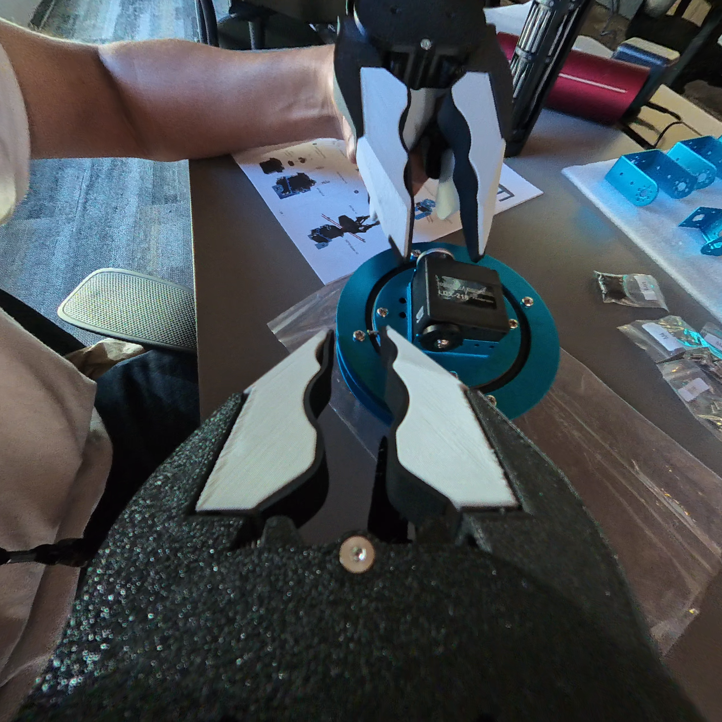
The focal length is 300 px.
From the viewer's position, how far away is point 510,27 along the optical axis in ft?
1.463

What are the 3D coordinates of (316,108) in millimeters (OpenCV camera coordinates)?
(-42, -237, 284)

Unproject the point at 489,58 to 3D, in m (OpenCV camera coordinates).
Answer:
(0.071, -0.166, 0.167)

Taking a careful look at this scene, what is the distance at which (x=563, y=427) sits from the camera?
0.713 feet

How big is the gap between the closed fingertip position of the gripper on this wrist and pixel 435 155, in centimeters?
13.7

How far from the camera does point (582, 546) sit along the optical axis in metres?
0.056

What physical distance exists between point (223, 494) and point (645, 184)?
0.479 metres

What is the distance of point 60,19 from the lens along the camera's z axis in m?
2.348

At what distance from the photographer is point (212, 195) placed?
317 millimetres

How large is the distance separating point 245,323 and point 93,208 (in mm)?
1729

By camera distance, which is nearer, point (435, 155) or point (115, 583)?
point (115, 583)

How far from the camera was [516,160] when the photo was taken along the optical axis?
381 millimetres

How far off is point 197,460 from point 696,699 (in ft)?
0.877

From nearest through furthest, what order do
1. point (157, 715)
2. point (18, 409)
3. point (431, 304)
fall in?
point (157, 715), point (431, 304), point (18, 409)

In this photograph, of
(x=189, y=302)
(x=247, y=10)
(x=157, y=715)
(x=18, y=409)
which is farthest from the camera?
(x=247, y=10)

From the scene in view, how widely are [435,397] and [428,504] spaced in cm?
3.3

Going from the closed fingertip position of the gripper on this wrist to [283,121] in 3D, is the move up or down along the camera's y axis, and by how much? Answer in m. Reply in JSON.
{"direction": "up", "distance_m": 0.218}

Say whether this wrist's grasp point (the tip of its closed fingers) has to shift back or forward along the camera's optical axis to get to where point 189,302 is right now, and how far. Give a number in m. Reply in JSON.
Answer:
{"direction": "forward", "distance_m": 0.236}

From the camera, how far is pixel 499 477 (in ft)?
0.225

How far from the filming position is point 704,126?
44.5cm

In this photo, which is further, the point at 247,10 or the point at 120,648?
the point at 247,10

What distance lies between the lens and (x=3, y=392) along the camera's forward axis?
8.67 inches

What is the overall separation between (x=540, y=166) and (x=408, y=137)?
282mm

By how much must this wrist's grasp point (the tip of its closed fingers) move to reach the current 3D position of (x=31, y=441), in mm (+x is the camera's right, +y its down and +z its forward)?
(-253, 77, 82)

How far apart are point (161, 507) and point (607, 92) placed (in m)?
0.624

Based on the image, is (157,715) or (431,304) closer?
(157,715)

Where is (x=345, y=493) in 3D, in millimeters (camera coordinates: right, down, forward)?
(-10, 84, 191)
